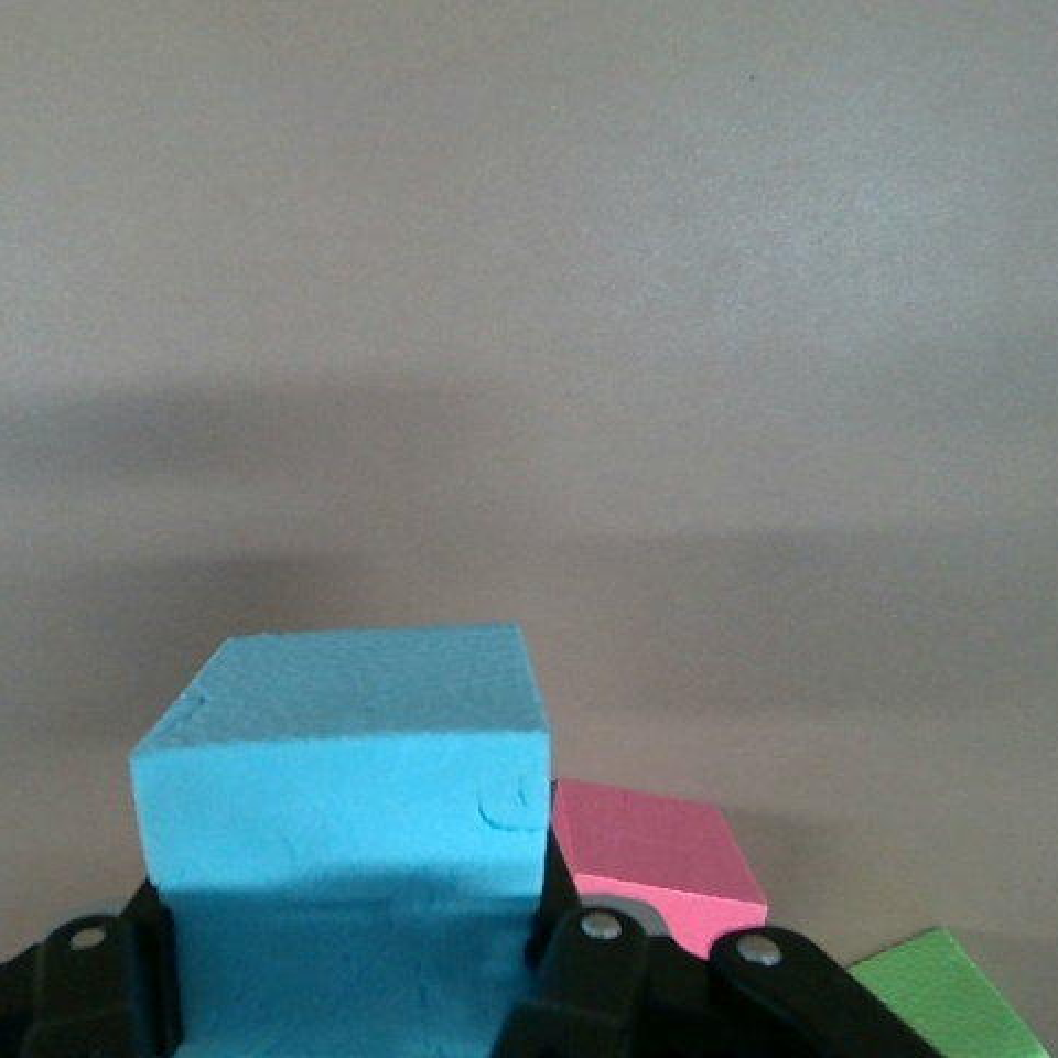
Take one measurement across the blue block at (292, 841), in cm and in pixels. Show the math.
Actual span ≈ 5.4 cm
Edges: (144, 841), (543, 841)
Apparent span = 543 - 144 = 399 px
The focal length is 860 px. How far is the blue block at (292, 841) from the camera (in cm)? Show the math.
Depth = focal length × actual span / apparent span = 860 × 5.4 / 399 = 11.6 cm
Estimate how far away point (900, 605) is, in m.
0.292
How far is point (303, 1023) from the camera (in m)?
0.118
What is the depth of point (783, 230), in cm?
26.7
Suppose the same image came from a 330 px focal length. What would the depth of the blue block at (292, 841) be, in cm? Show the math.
Depth = focal length × actual span / apparent span = 330 × 5.4 / 399 = 4.5 cm
